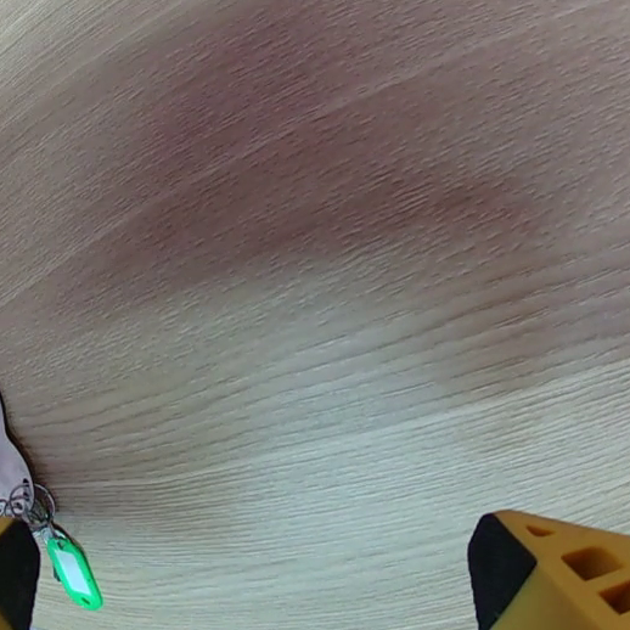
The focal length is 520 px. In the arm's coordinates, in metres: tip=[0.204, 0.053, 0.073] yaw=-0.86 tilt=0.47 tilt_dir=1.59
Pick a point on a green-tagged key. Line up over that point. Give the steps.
Green-tagged key: at (72, 571)
Going straight down, the gripper lands at: (335, 425)
Gap right in the picture ≈ -0.125 m
Gap up in the picture ≈ -0.106 m
Picture right, in the arm's axes = (cos(yaw), sin(yaw)) = (cos(-0.86), sin(-0.86)) = (0.652, -0.758)
Picture up, in the arm's axes = (-sin(yaw), cos(yaw)) = (0.758, 0.652)
Move = gap right · picture right + gap up · picture up = -0.125 · (0.652, -0.758) + (-0.106) · (0.758, 0.652) = (-0.162, 0.026) m
New position = tip + move = (0.204, 0.053) + (-0.162, 0.026) = (0.042, 0.079) m
Distance to move = √((-0.162)² + 0.026²) = 0.164 m
Lined up before moving (within 0.02 m)? 0.164 ≥ 0.02, so no
